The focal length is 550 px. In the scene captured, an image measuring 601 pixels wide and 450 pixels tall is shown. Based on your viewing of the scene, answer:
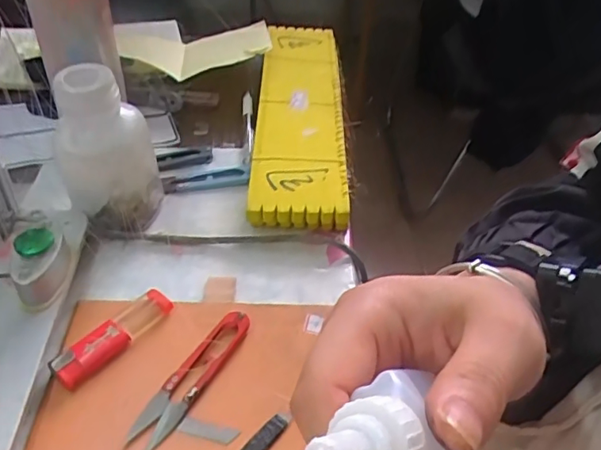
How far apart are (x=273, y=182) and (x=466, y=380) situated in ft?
1.01

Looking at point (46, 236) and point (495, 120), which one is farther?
point (495, 120)

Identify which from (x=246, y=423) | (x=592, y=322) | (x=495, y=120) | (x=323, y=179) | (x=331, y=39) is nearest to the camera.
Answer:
(x=592, y=322)

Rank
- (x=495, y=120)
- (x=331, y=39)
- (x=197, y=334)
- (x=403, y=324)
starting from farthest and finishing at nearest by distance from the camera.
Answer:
(x=495, y=120) → (x=331, y=39) → (x=197, y=334) → (x=403, y=324)

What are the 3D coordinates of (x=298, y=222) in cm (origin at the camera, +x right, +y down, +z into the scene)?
(-0.2, -0.2, 43.1)

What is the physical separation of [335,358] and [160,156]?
1.209 feet

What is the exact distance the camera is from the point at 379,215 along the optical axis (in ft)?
5.13

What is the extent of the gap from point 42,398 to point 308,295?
179 mm

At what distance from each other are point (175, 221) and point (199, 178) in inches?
2.17

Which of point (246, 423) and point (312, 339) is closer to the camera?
point (246, 423)

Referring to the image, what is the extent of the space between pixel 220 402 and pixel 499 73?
1.03 metres

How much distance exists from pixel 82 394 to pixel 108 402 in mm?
17

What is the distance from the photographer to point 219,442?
1.009 ft

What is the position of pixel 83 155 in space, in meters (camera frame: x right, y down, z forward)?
(-0.145, -0.046, 0.367)

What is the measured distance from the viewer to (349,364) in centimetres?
17.0

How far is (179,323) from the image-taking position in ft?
1.19

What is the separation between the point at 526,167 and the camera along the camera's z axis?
144.2cm

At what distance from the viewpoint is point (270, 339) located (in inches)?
14.13

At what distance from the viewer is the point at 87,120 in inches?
14.13

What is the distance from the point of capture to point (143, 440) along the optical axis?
0.31m

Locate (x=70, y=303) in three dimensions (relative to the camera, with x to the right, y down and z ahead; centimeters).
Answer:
(-15.8, 5.4, 37.8)

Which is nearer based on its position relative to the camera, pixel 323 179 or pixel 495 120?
pixel 323 179

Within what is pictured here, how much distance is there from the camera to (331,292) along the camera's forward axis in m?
0.39
